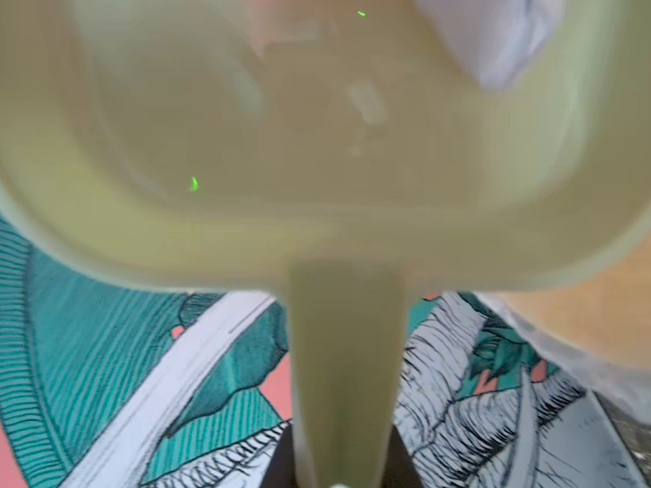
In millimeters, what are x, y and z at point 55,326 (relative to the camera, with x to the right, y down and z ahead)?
(-260, 74, 392)

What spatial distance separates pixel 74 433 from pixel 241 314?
0.172 meters

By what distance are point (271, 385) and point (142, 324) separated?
14.3cm

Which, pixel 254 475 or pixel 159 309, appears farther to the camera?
pixel 159 309

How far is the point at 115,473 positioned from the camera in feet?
1.192

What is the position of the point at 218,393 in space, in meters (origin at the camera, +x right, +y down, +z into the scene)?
(-0.106, 0.138, 0.401)

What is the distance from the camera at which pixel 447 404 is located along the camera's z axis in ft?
1.459

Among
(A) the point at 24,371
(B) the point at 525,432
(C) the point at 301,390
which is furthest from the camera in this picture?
(B) the point at 525,432

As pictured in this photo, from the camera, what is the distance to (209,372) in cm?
40.6

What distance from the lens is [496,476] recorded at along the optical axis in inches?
16.99

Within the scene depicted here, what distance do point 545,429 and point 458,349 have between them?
134 mm

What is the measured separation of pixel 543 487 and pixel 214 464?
0.359m

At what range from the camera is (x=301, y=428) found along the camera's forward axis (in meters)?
0.076

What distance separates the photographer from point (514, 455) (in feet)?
1.454

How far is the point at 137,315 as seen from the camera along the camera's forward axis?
40.9 cm

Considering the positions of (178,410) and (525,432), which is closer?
(178,410)

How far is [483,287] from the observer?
0.068 meters
